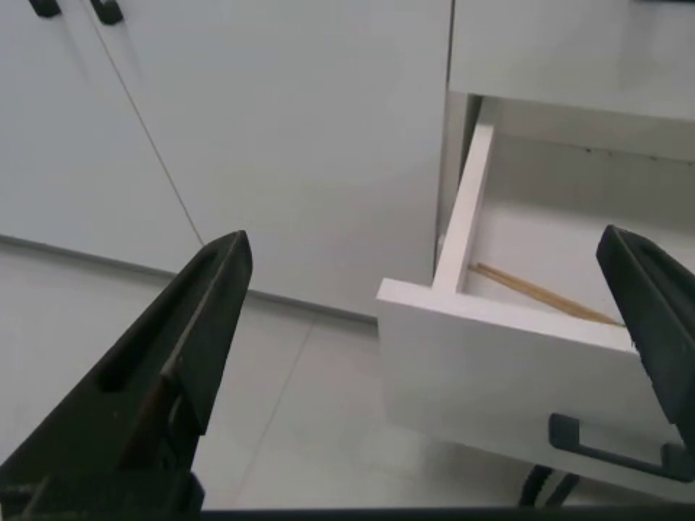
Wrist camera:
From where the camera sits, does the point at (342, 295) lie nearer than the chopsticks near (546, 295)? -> No.
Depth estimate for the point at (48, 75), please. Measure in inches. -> 23.9 in.
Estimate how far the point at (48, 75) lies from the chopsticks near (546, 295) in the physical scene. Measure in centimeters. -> 63.8 cm.
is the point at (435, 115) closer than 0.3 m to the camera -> No.
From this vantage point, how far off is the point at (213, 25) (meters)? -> 0.483 m.
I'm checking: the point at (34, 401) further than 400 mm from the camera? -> Yes.
